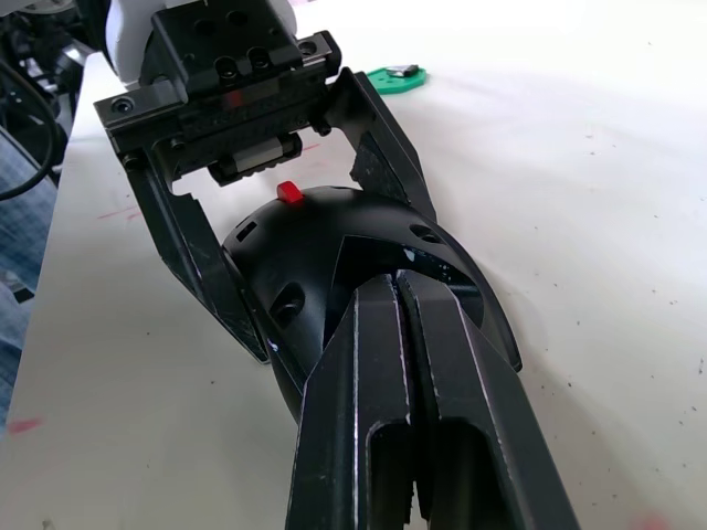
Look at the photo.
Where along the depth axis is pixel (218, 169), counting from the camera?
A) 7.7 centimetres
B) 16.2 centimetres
B
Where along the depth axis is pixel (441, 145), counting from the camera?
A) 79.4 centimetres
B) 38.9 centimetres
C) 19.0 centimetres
C
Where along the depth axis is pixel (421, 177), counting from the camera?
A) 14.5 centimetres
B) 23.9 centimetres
A
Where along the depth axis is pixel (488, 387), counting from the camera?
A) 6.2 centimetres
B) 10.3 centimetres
A
